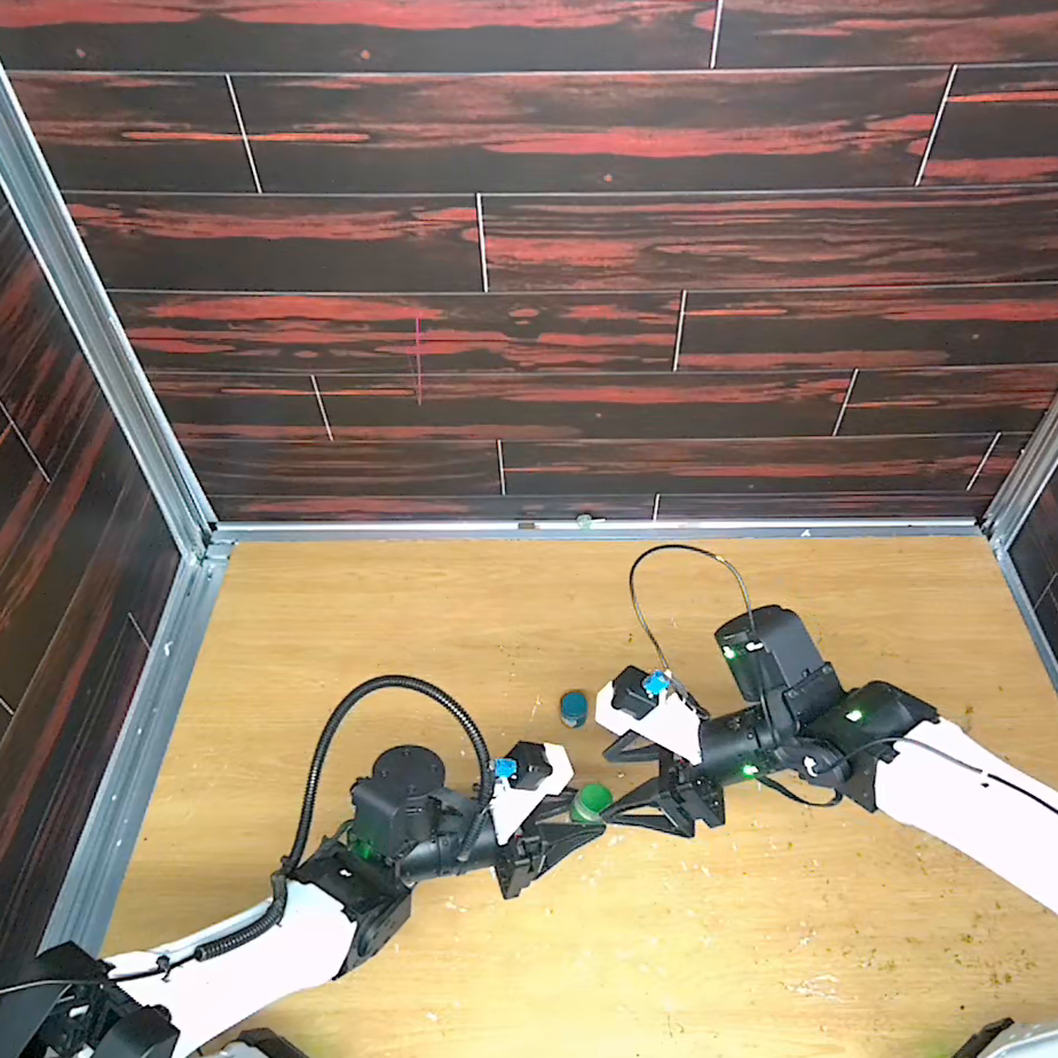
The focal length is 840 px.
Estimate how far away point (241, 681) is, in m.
1.076
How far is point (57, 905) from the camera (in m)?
0.934
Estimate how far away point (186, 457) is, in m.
1.164
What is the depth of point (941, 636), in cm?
110.6
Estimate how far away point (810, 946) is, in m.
0.862
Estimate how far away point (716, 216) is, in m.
0.886
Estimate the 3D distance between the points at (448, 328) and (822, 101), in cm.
44.9
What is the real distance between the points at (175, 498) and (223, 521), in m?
0.109
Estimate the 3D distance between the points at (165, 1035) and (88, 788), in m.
0.669
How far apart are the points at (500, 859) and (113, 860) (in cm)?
50.3
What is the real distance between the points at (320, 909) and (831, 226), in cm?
83.2
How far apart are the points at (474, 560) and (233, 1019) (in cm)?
75.9
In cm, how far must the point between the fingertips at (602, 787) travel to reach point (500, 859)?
11.0
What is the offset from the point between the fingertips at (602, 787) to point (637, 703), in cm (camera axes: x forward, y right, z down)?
-10.8, 2.1, -8.6
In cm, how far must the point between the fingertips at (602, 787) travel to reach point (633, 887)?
20.3
